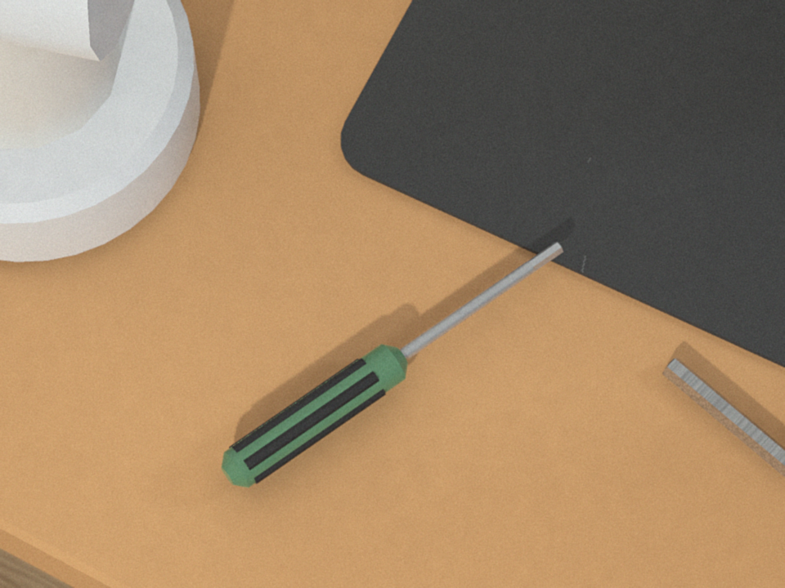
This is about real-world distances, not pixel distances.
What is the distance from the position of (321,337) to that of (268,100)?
0.073 metres

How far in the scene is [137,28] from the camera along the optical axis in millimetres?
812

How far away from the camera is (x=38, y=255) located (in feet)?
2.680

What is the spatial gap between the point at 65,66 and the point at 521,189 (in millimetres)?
139

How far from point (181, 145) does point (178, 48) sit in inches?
1.07

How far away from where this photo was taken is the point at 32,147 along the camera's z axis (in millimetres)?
799

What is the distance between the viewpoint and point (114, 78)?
80.5cm

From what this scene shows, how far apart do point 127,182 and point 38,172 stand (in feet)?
0.078

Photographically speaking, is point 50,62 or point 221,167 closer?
point 50,62

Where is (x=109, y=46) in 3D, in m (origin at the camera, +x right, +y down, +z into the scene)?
(-0.069, -0.060, 0.729)

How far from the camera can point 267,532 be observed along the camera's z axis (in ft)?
2.612

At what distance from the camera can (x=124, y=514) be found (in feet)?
2.619

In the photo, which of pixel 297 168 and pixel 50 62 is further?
pixel 297 168

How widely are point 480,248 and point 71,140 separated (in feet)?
0.383

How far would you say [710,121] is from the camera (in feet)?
2.748

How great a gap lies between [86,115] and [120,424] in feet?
0.275

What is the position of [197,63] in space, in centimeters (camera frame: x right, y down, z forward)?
(-5.5, -6.5, 84.7)

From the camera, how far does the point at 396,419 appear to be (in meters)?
0.808

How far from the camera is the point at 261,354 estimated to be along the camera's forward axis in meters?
0.815

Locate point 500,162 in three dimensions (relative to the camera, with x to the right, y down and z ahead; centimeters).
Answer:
(3.0, -3.7, 83.3)
